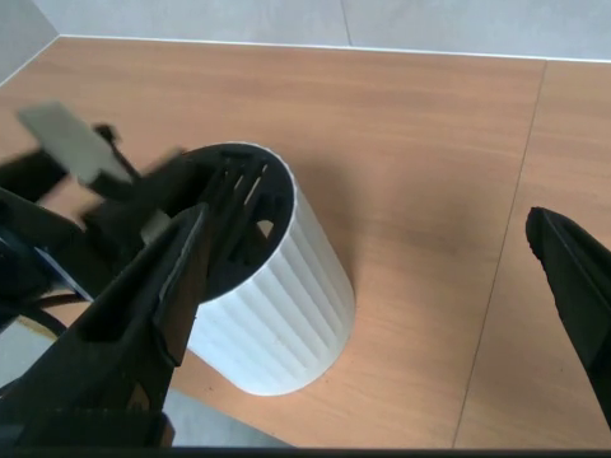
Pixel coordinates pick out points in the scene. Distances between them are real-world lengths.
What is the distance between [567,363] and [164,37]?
90.1 centimetres

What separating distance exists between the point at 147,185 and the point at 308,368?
213mm

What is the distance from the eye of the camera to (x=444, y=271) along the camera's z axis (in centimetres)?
43.7

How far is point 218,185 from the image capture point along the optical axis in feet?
1.068

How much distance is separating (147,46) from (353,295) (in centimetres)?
78.2

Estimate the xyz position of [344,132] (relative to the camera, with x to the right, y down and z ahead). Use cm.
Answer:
(6.0, -14.4, 62.2)

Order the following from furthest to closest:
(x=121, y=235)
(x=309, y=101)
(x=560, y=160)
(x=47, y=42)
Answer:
(x=47, y=42)
(x=309, y=101)
(x=560, y=160)
(x=121, y=235)

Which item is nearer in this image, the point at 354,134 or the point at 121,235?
the point at 121,235

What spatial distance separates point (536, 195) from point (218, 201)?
1.207 feet

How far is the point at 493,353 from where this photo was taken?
370 millimetres

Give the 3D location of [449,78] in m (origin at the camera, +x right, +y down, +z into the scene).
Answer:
(0.214, -0.222, 0.592)

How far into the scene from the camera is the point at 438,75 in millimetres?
603

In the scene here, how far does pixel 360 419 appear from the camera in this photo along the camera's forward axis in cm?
37.2

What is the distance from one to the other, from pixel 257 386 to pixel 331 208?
9.50 inches

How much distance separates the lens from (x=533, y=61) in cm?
55.1

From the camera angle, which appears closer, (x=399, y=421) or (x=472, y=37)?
(x=399, y=421)

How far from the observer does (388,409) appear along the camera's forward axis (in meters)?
0.369

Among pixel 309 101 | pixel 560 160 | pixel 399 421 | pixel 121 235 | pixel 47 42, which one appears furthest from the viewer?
pixel 47 42

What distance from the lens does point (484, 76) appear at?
578 mm

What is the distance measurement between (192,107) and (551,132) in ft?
1.952

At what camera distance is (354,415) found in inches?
14.80

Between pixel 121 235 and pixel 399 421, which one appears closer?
pixel 121 235

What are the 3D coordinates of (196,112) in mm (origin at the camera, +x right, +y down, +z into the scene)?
(-195, -211, 772)
